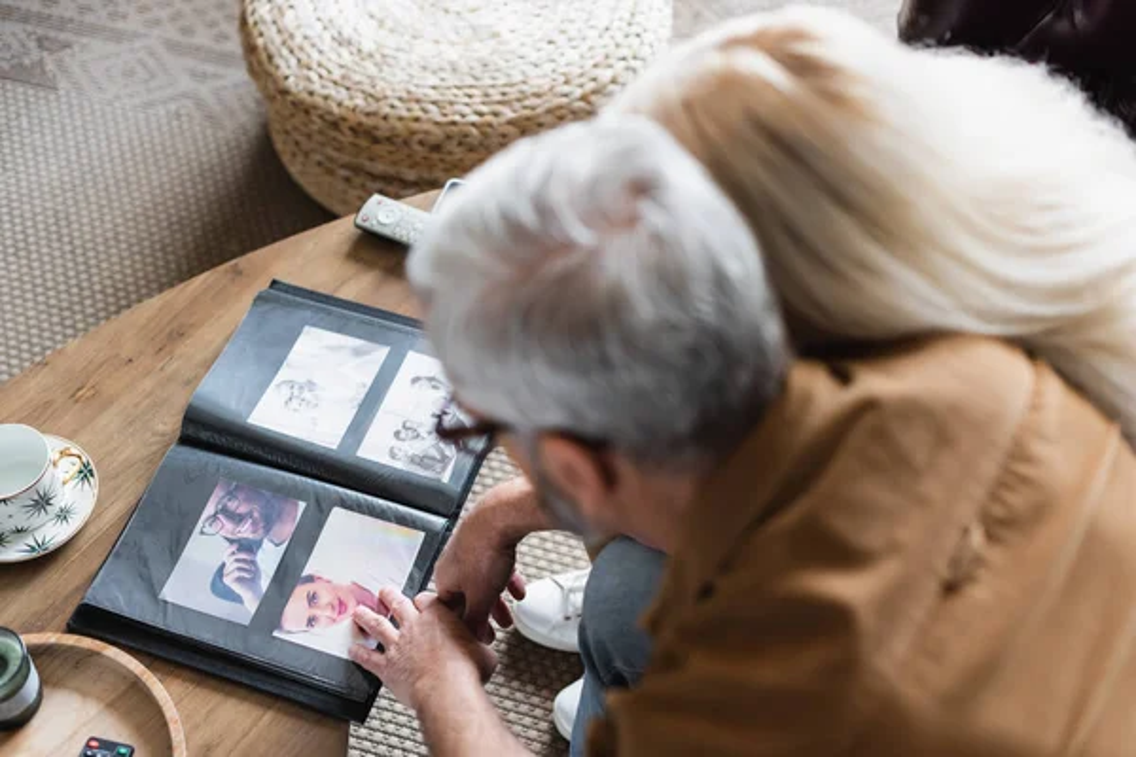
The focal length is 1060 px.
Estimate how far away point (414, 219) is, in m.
1.24
